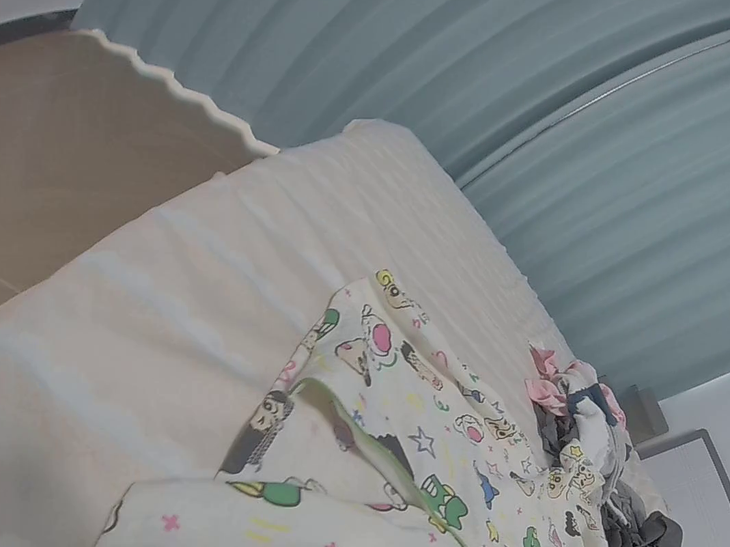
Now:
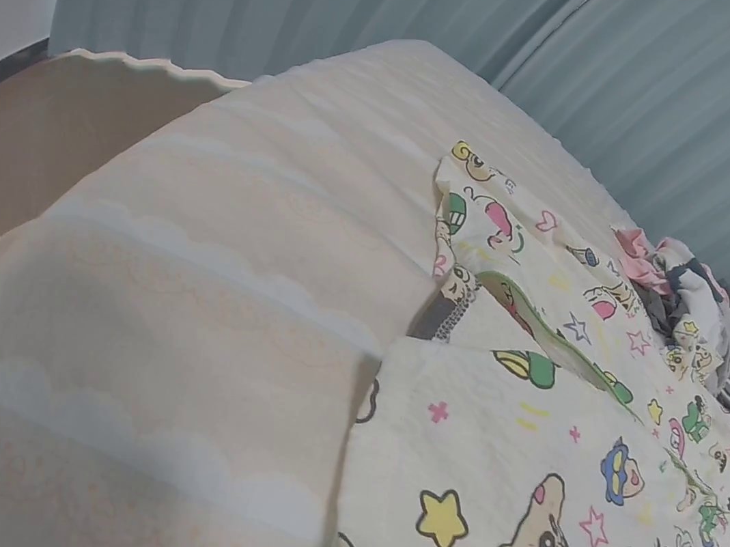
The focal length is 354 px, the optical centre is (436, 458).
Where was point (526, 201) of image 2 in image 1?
[435, 333]
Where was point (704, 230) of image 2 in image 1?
[628, 340]
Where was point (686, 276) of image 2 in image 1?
[584, 403]
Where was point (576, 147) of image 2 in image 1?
[521, 252]
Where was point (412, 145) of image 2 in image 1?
[341, 275]
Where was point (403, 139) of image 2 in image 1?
[335, 267]
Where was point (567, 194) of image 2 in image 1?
[490, 312]
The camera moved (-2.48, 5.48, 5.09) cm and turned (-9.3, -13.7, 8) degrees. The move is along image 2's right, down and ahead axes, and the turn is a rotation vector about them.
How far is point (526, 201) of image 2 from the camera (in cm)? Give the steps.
In image 1: (435, 333)
Lens distortion: too large to triangulate
Depth ≈ 27.3 cm
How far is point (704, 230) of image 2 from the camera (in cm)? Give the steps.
In image 1: (628, 340)
Lens distortion: too large to triangulate
Depth ≈ 120.2 cm
